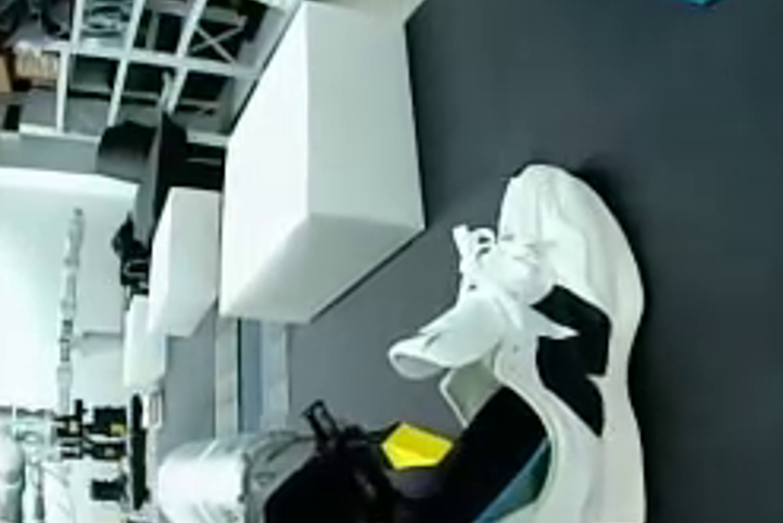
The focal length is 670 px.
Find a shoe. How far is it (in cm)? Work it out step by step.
Pixel: (540, 328)
Edges: (391, 360), (629, 356)
Apparent size = sqrt((629 - 391)^2 + (360 - 356)^2) = 238 px
True size ≈ 16.6 cm
Depth = focal length * true size / apparent size = 670 * 16.6 / 238 = 46.7 cm
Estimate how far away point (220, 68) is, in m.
4.020
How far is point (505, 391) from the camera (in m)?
0.433
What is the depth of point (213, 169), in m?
3.951
